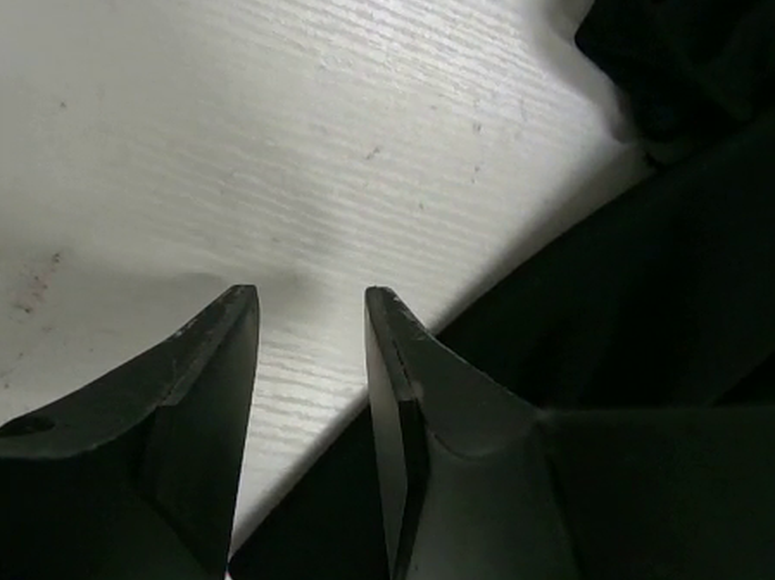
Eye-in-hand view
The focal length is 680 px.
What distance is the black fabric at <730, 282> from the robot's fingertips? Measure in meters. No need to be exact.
0.12 m.

